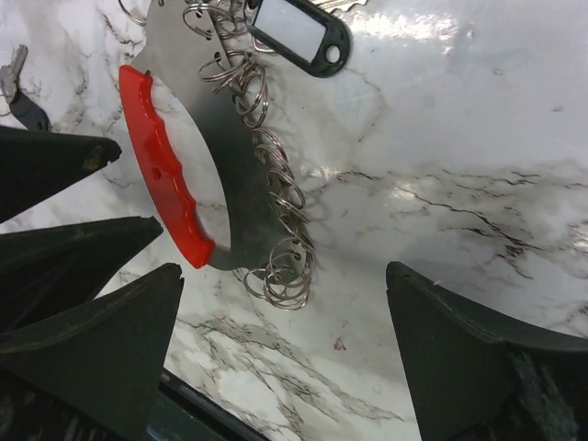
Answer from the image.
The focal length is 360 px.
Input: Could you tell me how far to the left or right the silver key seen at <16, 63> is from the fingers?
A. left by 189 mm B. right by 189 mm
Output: A
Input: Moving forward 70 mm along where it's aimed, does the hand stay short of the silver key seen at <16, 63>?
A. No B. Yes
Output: B
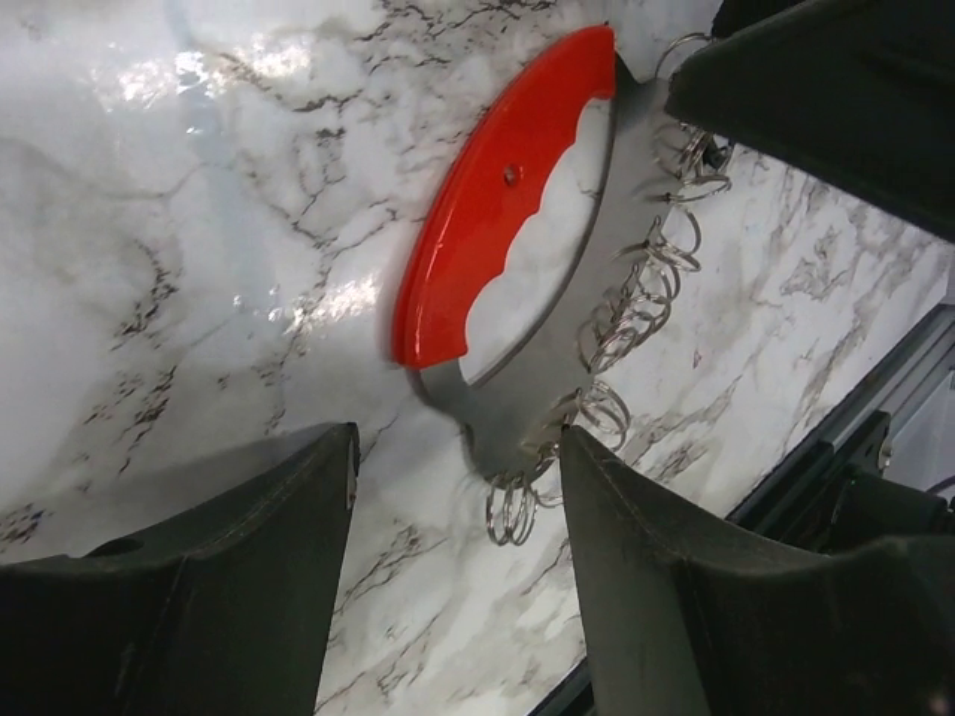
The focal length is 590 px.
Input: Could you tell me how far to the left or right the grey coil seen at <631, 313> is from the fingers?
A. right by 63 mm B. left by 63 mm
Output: A
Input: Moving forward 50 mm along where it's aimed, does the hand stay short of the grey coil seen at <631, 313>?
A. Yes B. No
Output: A
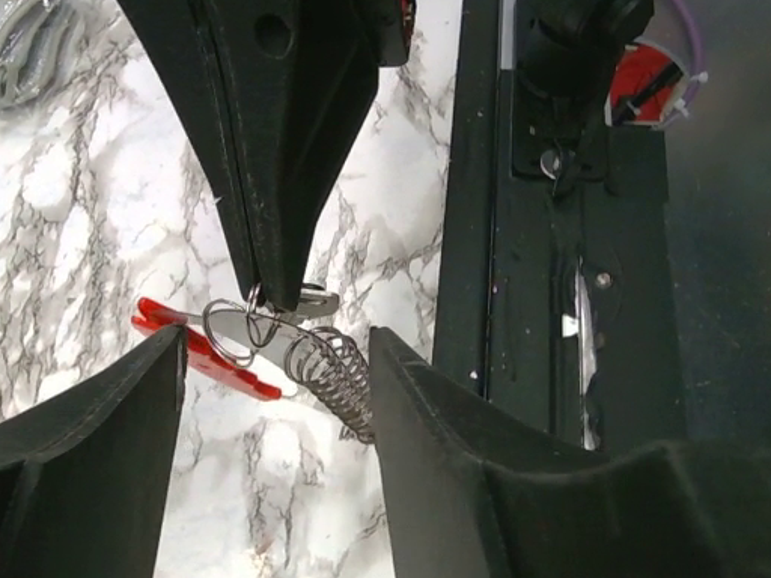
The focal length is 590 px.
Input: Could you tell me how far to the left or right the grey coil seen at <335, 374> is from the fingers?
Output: right by 18 mm
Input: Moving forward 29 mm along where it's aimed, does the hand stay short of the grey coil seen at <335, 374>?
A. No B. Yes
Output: A
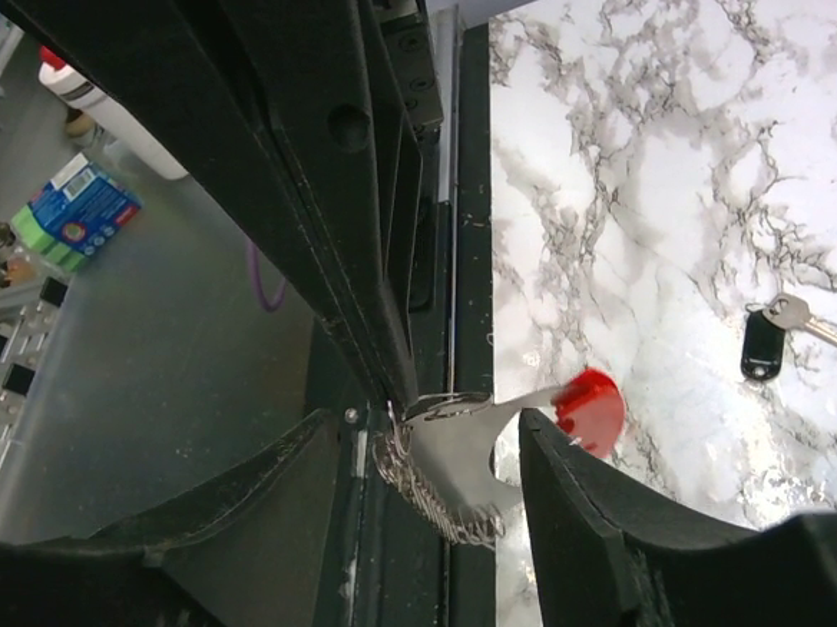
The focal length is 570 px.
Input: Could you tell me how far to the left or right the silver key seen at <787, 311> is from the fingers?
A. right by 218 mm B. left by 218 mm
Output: A
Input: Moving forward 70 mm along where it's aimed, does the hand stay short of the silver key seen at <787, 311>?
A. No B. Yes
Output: B
